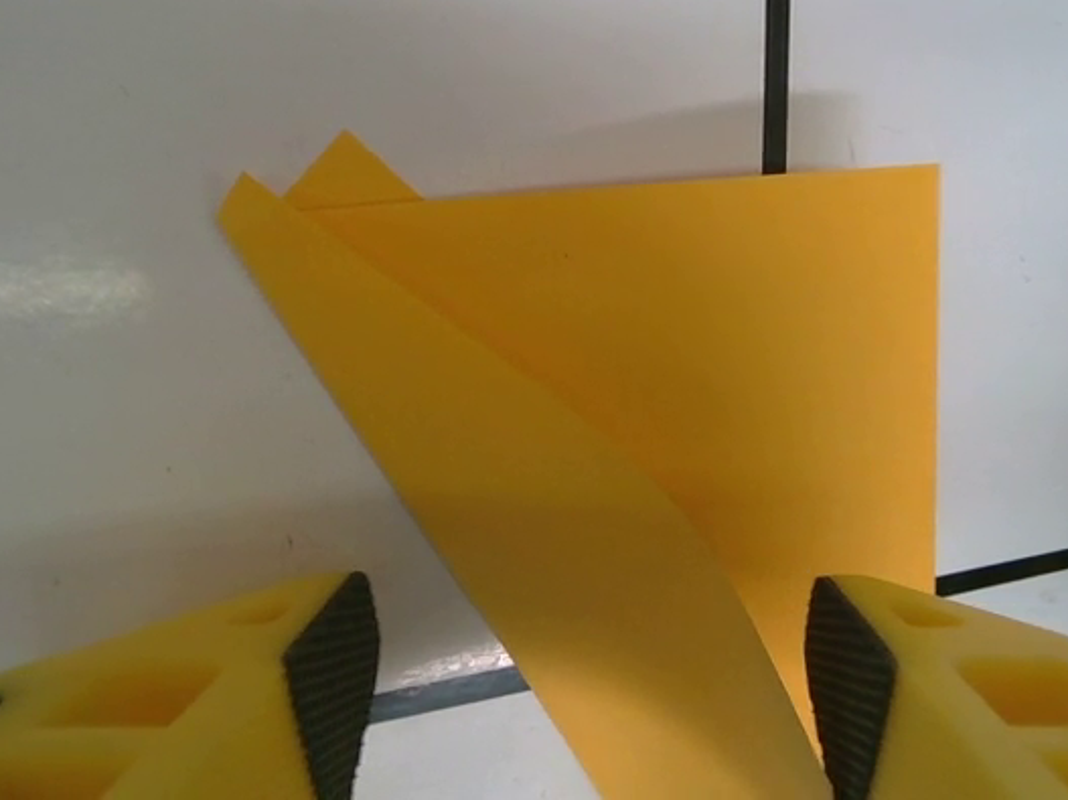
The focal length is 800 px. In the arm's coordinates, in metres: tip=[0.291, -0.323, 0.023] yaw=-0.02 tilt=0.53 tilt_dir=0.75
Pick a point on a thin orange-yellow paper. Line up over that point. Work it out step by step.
Thin orange-yellow paper: at (608, 598)
Where the gripper would land: (580, 597)
Offset right in the picture ≈ 0.003 m
Offset up in the picture ≈ 0.000 m
Picture right, in the arm's axes = (cos(yaw), sin(yaw)) = (cos(-0.02), sin(-0.02)) = (1.000, -0.020)
Picture up, in the arm's axes = (-sin(yaw), cos(yaw)) = (0.020, 1.000)
Move = offset right × picture right + offset up × picture up = 0.003 × (1.000, -0.020) + 0.000 × (0.020, 1.000) = (0.003, 0.000) m
Goal = tip + move = (0.291, -0.323) + (0.003, 0.000) = (0.294, -0.323) m
Length of the move = √(0.003² + 0.000²) = 0.003 m
Lined up to begin with (within 0.02 m)? 0.003 < 0.02, so yes
